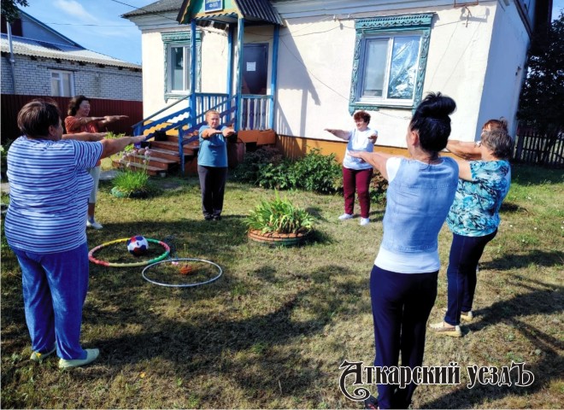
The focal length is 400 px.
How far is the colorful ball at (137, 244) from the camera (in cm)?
512.1
